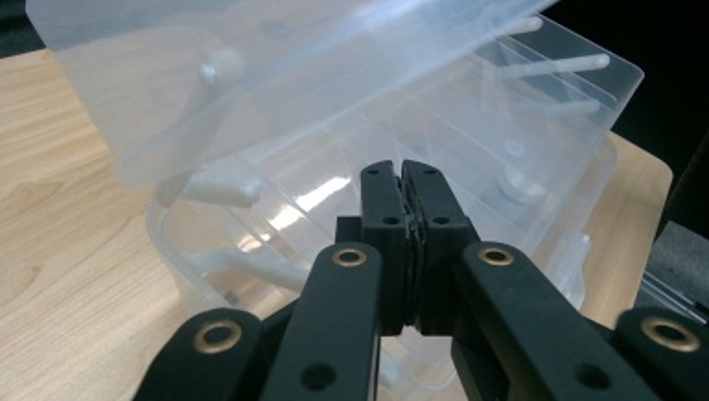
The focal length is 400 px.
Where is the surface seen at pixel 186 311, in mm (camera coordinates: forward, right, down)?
(271, -113, 75)

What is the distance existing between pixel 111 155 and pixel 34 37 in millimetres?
1519

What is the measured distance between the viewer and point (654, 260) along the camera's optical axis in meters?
1.31

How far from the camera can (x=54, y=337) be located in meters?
0.25

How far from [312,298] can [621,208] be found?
48.4 centimetres

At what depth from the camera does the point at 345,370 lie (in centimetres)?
5.2

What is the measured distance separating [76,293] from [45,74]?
25.2cm

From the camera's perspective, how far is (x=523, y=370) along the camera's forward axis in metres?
0.05

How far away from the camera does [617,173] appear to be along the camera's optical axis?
48.2 centimetres

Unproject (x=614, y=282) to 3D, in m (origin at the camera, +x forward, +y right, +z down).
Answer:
(0.365, 0.244, 0.077)

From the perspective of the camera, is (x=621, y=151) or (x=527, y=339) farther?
(x=621, y=151)

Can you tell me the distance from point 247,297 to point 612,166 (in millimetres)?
296

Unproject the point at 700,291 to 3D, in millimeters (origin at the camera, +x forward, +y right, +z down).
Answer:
(1256, 1129, 298)

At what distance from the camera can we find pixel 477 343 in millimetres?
77

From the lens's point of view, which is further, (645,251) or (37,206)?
(645,251)

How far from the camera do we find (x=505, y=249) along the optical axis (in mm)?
79

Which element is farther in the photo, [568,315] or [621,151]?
[621,151]

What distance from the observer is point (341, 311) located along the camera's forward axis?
2.51 inches

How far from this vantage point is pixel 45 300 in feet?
0.85

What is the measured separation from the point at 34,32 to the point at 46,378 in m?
1.71

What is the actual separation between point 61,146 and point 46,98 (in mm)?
68

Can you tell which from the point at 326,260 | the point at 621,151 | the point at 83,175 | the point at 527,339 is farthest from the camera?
the point at 621,151

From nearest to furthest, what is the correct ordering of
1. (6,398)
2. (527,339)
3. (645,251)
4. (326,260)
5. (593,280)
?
(527,339)
(326,260)
(6,398)
(593,280)
(645,251)
